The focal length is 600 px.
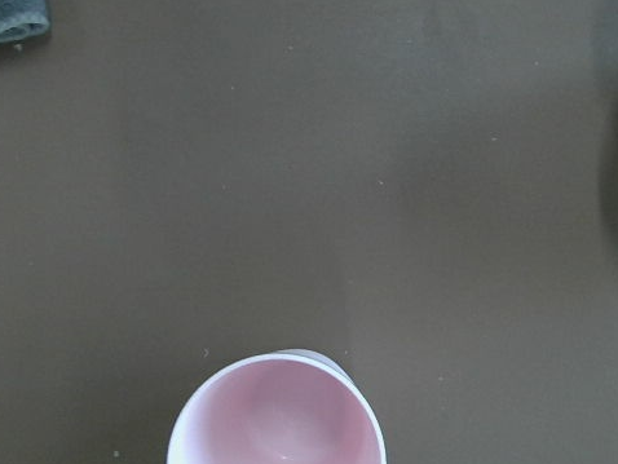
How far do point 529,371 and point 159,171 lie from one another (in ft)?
0.68

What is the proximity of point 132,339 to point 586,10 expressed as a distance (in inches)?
10.84

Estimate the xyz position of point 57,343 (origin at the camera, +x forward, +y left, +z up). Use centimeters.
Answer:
(30.1, 12.4, -5.5)

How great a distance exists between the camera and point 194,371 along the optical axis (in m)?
0.29

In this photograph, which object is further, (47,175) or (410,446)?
(47,175)

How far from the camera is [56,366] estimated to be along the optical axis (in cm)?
30.0

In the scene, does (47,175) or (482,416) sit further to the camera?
(47,175)

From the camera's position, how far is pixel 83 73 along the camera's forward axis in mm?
307

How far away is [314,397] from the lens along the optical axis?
0.946 ft

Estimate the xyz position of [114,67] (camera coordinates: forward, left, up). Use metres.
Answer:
(0.306, 0.097, 0.082)

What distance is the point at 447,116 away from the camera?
29.2cm

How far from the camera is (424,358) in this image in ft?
0.94

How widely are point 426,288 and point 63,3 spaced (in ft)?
0.76

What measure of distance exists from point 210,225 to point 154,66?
0.278 feet

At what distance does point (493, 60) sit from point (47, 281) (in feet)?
0.81

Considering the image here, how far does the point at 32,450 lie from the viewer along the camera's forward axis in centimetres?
29.9

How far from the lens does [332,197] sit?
294mm

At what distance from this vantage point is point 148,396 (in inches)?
11.66

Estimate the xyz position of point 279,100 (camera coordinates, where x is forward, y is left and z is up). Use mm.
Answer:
(298, 14, 65)

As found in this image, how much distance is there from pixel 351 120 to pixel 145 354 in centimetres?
15.3
